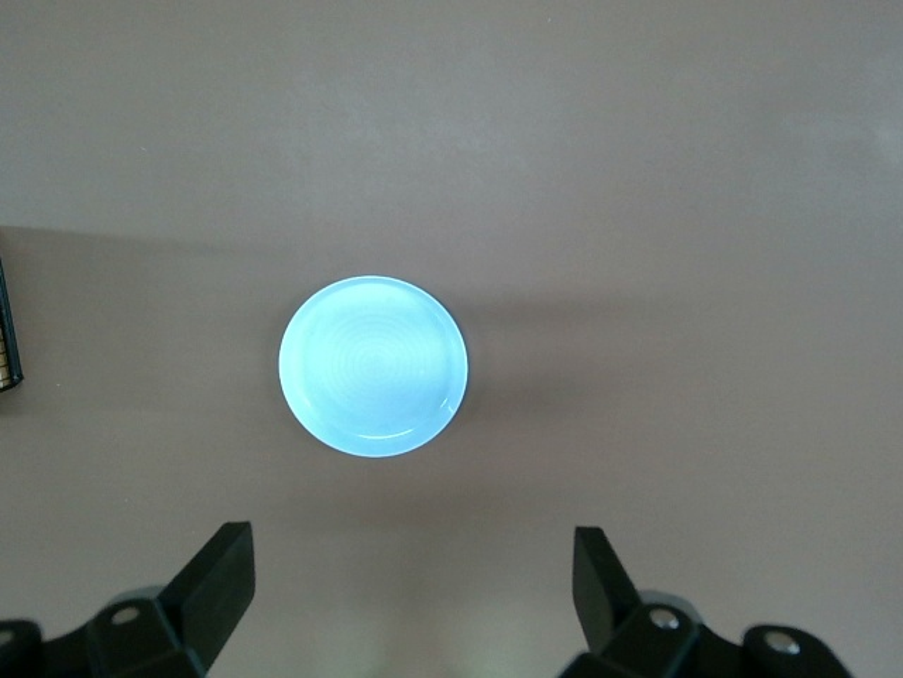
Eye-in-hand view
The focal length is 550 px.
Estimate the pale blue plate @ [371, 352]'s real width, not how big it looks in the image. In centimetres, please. 18.4 centimetres.
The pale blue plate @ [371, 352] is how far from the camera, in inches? 21.7 inches.
